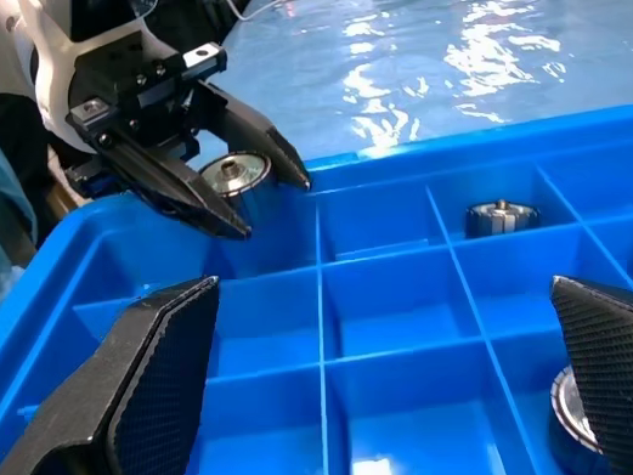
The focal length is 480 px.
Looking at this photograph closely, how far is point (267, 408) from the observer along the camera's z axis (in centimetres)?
17.1

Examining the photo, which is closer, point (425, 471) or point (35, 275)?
point (425, 471)

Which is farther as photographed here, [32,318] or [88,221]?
[88,221]

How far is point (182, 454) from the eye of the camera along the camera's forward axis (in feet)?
0.25

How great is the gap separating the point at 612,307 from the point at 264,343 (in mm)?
154

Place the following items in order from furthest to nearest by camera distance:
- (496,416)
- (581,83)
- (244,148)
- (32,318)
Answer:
(581,83)
(244,148)
(32,318)
(496,416)

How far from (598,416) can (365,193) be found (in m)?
0.16

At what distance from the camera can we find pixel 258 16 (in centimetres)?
80.2

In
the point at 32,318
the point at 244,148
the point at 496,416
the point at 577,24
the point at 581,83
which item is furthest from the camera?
the point at 577,24

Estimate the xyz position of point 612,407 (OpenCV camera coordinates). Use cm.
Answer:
(5.0, 2.9, 7.8)

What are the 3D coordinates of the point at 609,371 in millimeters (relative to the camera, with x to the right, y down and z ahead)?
(50, 23, 79)

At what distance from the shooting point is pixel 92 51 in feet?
0.69

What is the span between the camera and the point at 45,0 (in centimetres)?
18.7

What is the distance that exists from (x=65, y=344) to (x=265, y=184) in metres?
0.10

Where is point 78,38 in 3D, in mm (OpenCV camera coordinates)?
(-99, -83, 201)

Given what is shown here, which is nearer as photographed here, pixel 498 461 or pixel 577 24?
pixel 498 461

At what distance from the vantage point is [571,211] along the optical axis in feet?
0.64

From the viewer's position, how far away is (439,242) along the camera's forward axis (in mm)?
216

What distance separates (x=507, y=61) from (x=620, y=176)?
0.935 ft

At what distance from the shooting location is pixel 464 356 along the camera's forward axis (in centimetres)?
15.7

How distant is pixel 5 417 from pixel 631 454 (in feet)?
0.59

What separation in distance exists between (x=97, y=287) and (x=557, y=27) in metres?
0.53

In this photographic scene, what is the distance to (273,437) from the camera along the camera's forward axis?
175mm
